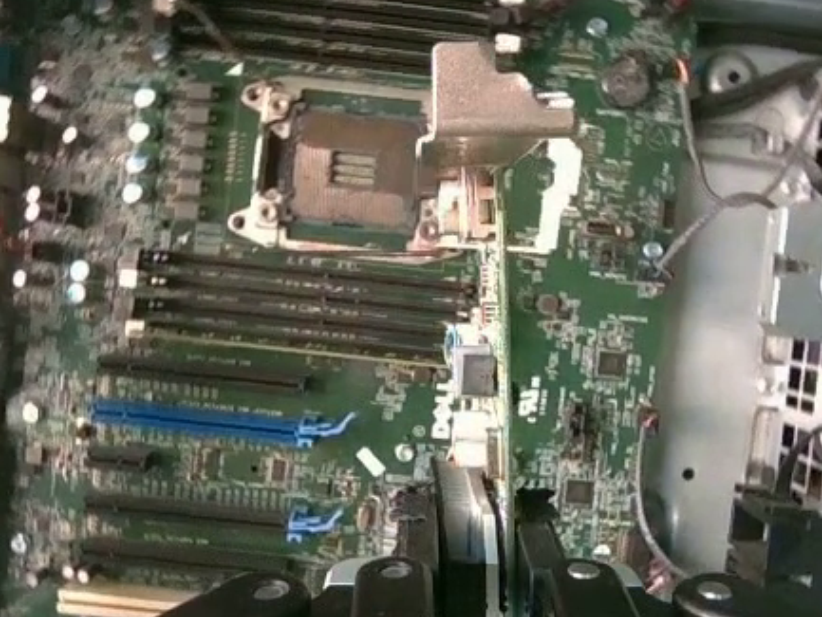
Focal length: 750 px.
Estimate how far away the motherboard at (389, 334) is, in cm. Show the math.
Real span ≈ 28.5 cm
Endpoints: (13, 305), (661, 356)
Span in the image = √((661 - 13)² + (356 - 305)²) = 650 px
Distance from the camera = focal length × real span / span in the image = 750 × 28.5 / 650 = 32.9 cm
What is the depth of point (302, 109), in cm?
32.2
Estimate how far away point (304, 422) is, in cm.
31.8
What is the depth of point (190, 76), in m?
0.32
